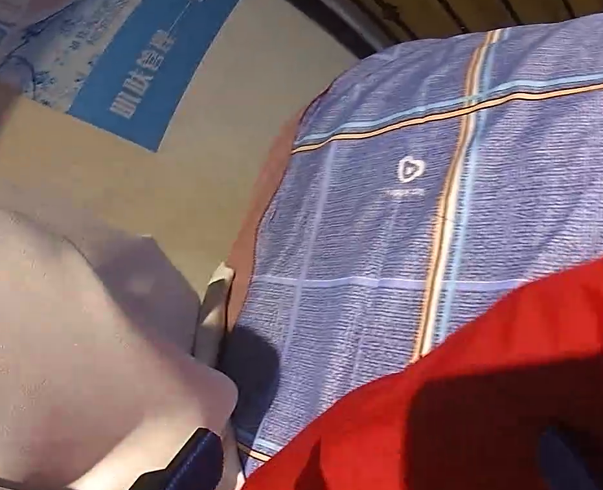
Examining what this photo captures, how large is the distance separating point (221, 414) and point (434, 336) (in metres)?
0.157

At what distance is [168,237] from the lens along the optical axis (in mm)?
540

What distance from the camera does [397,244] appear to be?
0.947 ft

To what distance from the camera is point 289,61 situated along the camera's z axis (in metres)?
0.710

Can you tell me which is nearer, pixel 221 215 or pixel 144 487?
pixel 144 487

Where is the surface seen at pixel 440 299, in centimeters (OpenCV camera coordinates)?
(9.0, 3.5, 24.5)

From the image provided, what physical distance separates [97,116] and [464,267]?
0.511 meters

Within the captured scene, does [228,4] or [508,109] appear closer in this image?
[508,109]

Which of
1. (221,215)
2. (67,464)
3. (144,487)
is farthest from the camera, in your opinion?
(221,215)

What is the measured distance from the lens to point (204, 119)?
0.591m

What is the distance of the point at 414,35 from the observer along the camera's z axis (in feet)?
2.438

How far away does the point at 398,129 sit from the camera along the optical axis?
336 millimetres

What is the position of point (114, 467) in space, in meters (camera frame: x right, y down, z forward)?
(-0.132, 0.135, 0.209)

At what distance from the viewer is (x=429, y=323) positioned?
0.244m

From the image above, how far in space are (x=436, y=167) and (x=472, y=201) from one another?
0.159 ft

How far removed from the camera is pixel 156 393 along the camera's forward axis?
8.47 inches

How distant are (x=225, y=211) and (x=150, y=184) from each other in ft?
0.416

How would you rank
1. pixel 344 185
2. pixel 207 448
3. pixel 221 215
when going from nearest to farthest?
pixel 207 448
pixel 344 185
pixel 221 215

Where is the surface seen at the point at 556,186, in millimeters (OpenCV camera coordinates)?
(157, -44, 210)

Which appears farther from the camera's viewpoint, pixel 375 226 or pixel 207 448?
pixel 375 226

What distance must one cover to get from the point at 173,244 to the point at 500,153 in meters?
0.439

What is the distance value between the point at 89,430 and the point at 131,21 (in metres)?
0.591

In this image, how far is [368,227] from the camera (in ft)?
1.040
